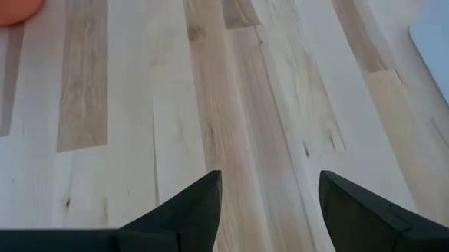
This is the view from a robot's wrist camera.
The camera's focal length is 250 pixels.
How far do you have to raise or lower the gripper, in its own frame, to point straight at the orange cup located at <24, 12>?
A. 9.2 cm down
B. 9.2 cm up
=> B.
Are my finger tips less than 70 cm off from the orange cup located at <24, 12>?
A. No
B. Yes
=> B.
